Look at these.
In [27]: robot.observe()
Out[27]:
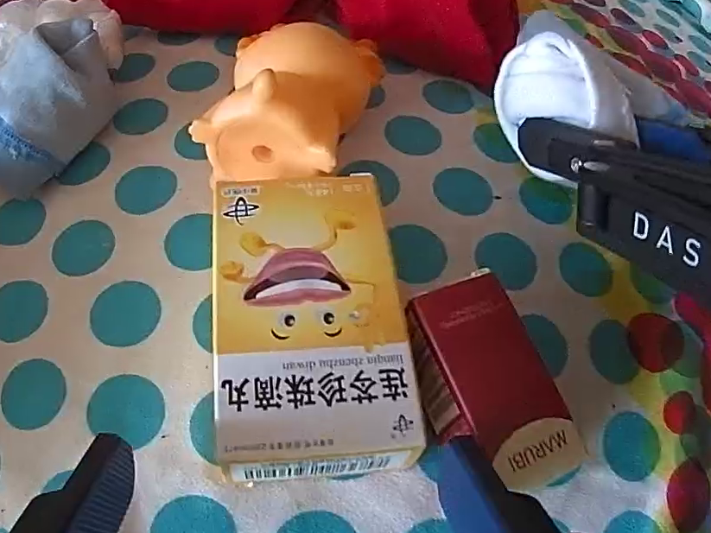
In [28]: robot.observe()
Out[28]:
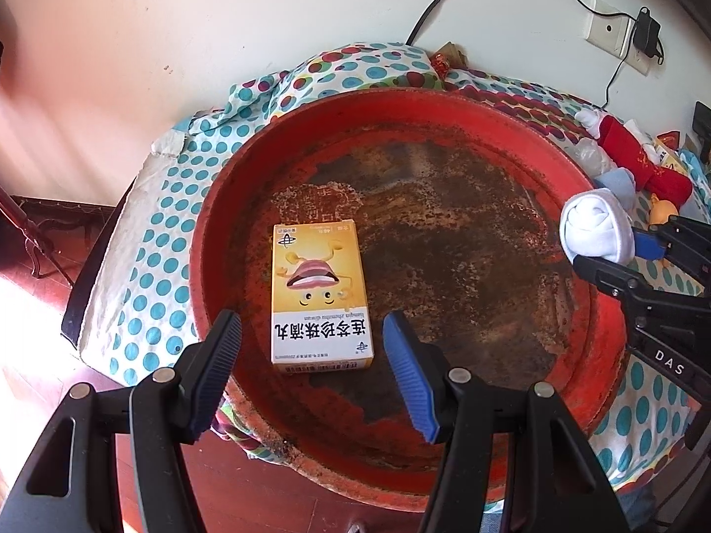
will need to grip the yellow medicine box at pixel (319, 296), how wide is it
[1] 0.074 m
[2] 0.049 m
2
